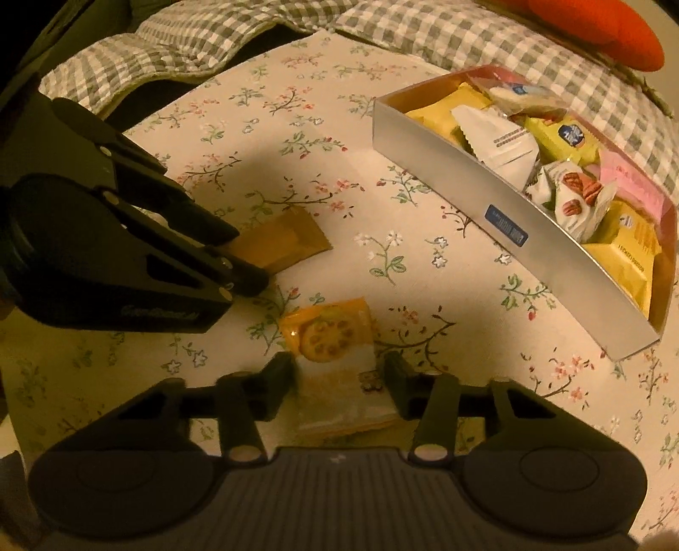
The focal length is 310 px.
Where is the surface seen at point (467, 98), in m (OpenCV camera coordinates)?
(0.104, -0.150, 0.202)

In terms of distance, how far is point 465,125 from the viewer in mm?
172

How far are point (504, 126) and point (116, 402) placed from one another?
0.30m

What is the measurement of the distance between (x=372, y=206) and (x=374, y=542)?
198 mm

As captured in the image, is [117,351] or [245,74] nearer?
[117,351]

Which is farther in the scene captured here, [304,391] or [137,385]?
[137,385]

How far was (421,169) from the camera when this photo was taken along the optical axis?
0.688ft

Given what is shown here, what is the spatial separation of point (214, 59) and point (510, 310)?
0.42 m

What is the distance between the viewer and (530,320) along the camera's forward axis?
16.4 cm

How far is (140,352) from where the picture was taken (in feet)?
0.54

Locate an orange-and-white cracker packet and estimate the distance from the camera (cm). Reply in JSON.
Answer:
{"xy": [335, 343], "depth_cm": 14.0}

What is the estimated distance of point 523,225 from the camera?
0.16 m

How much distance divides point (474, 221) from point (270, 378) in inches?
6.67

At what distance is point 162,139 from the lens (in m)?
0.25

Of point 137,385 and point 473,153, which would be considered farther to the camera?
point 473,153

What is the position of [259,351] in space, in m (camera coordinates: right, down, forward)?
(-0.041, 0.035, 0.166)

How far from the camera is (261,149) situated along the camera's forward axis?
0.24 metres

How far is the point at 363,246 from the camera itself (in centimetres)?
19.5
